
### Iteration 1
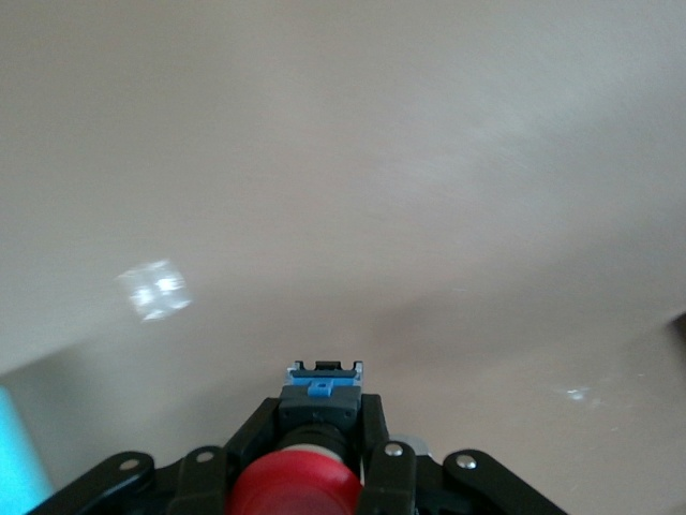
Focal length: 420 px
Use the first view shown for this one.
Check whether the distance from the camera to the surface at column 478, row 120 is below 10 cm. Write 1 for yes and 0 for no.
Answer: 0
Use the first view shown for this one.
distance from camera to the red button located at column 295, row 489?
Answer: Approx. 10.2 cm

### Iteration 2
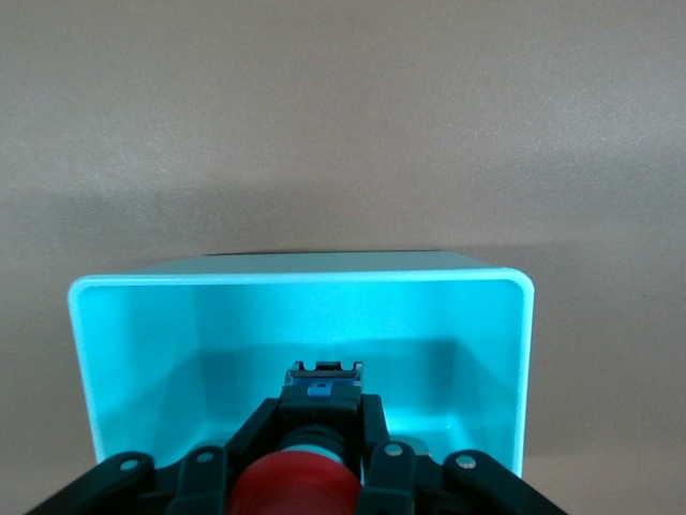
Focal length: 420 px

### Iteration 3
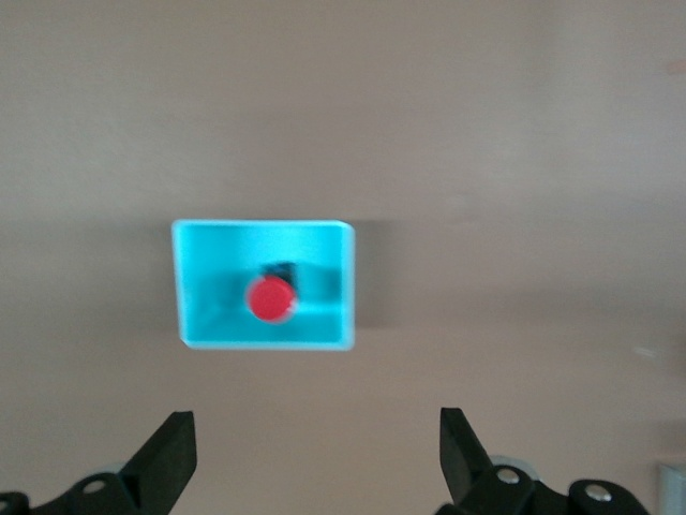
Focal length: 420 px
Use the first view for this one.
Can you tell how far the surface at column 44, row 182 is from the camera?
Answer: Approx. 23.8 cm
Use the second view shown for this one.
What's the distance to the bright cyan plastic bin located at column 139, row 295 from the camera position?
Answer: Approx. 15.7 cm
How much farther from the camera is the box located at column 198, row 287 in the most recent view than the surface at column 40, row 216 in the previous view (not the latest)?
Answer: 17.7 cm
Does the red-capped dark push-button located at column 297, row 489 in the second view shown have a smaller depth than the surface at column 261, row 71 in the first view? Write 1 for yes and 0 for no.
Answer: 1
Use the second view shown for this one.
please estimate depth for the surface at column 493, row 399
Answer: Approx. 15.3 cm
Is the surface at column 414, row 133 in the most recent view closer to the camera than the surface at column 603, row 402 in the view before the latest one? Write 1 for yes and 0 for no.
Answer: 0
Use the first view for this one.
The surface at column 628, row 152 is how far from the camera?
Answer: Approx. 22.1 cm
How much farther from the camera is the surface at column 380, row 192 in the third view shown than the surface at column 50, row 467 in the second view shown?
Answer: 17.2 cm
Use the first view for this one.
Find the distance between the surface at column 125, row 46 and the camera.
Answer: Approx. 23.0 cm
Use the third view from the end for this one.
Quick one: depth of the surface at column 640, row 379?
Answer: Approx. 23.0 cm
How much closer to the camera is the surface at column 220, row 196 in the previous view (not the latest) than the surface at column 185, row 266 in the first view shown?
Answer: 4.6 cm
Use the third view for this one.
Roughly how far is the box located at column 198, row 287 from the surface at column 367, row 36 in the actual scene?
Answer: Approx. 27.3 cm
